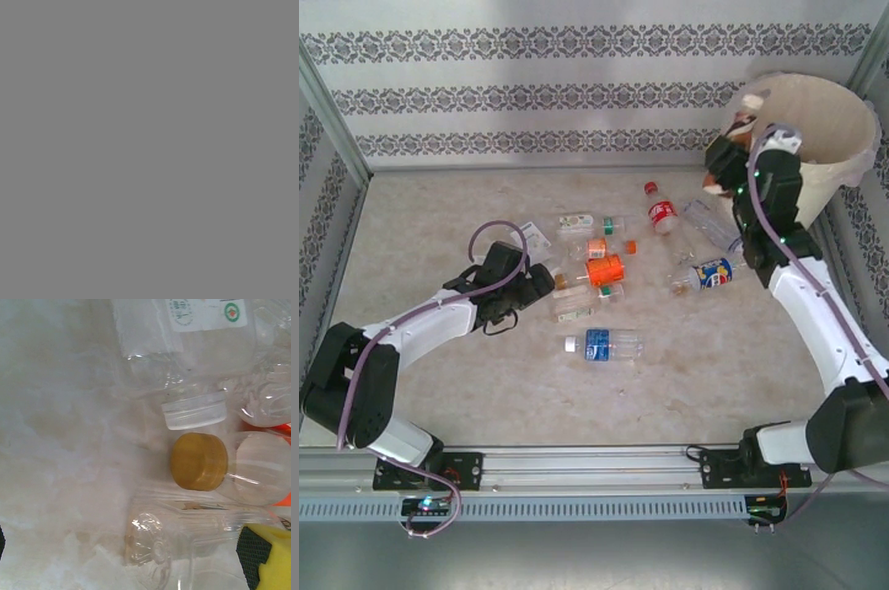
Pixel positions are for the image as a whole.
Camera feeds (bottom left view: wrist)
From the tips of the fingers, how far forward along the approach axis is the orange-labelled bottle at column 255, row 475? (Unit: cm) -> 8.8 centimeters
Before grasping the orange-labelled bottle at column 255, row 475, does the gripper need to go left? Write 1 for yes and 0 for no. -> 0
